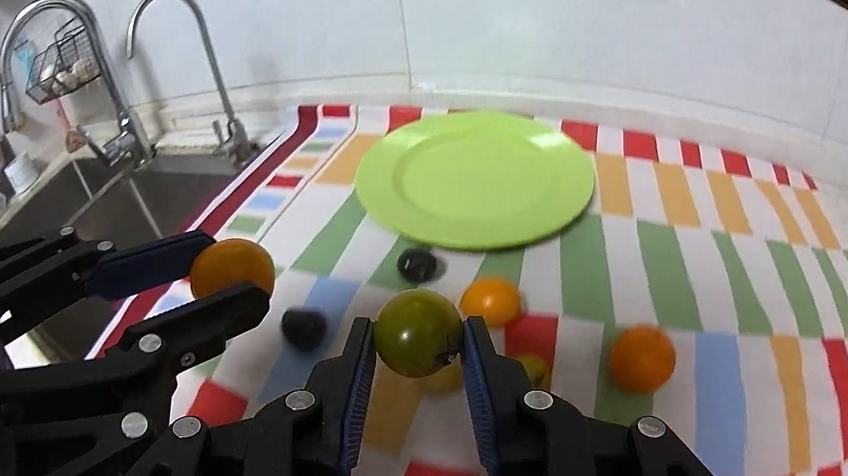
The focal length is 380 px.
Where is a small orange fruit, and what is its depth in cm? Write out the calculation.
Position in the image: (491, 300)
Edge pixels: (467, 288), (522, 315)
Apparent size = √((522 - 467)² + (315 - 288)²) = 61 px
Physical size ≈ 3.8 cm
Distance from the camera = focal length · physical size / apparent size = 380 · 3.8 / 61 = 23.7 cm
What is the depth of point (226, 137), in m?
0.466
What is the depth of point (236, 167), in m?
0.474
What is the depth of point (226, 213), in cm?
36.7
